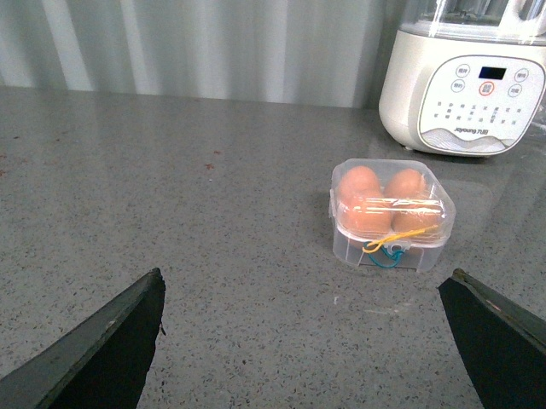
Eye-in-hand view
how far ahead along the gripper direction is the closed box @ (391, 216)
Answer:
166 millimetres
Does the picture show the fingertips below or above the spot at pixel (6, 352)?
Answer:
above
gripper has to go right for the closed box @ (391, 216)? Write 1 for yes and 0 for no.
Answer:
1
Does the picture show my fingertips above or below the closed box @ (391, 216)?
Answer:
below
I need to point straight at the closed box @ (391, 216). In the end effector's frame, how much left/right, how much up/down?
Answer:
91 millimetres to the right; 78 millimetres down
